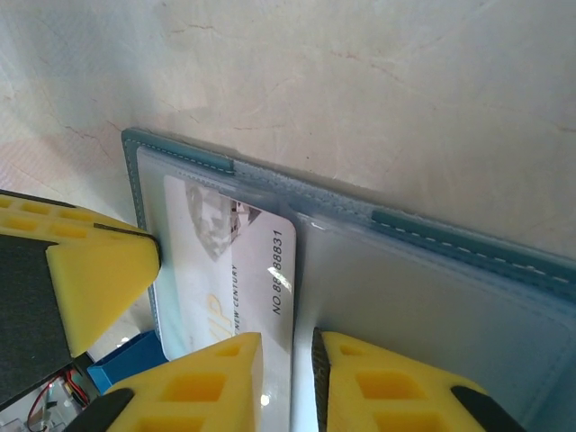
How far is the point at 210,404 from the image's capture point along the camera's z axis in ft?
0.191

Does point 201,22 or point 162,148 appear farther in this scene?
point 162,148

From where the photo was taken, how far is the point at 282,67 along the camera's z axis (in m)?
0.079

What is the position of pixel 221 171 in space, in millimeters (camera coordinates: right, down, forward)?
(-18, -13, 102)

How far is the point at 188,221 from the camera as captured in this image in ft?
0.375

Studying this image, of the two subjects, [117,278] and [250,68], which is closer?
[250,68]

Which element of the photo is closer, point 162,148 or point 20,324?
point 20,324

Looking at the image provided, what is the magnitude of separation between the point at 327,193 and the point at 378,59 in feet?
0.100

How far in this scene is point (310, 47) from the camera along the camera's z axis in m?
0.073

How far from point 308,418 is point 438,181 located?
82mm

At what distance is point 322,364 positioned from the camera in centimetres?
7.8

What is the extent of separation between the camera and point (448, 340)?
0.072 metres

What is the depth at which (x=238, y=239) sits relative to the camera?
0.328 ft

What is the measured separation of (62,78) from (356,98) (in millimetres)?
137

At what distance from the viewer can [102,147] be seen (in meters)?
0.148

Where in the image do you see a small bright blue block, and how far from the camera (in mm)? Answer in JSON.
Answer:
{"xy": [135, 362], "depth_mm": 169}

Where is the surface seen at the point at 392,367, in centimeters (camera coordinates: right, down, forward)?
(2.2, 3.0, 7.0)
